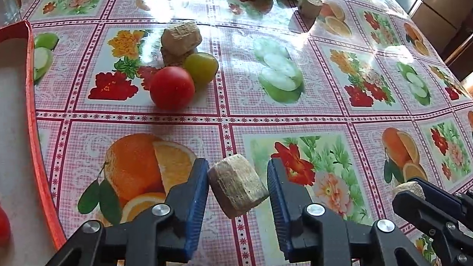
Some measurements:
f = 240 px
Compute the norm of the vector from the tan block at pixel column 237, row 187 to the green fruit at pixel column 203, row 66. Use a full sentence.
From the tan block at pixel column 237, row 187 to the green fruit at pixel column 203, row 66 it is 10.8 cm.
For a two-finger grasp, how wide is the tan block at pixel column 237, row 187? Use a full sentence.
The span of the tan block at pixel column 237, row 187 from edge to edge is 2.3 cm.
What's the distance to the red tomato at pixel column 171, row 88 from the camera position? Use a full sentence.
In this image, the depth of the red tomato at pixel column 171, row 88 is roughly 15.9 cm.
